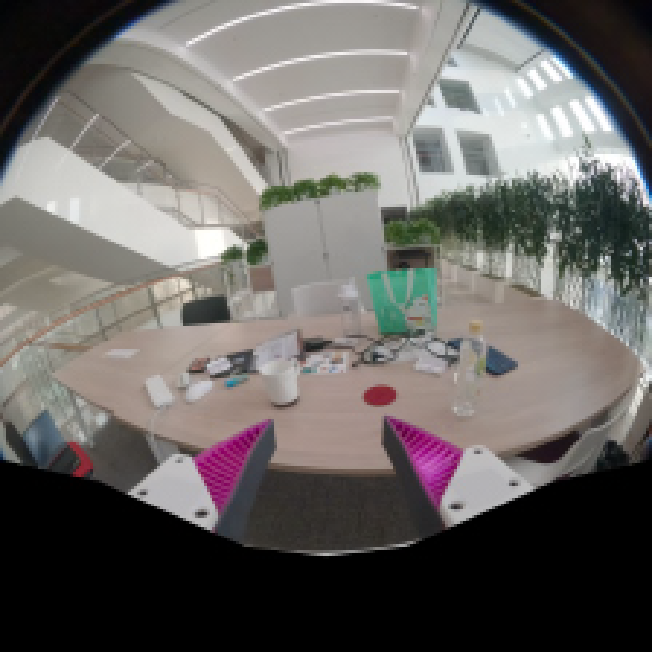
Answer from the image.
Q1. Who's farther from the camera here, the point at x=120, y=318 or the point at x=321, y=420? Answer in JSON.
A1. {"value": "point at x=120, y=318"}

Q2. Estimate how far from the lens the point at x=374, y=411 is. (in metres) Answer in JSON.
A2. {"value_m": 0.58}

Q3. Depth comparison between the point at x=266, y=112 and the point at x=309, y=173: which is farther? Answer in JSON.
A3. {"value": "point at x=309, y=173"}

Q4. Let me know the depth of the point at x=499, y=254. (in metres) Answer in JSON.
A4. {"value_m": 2.97}

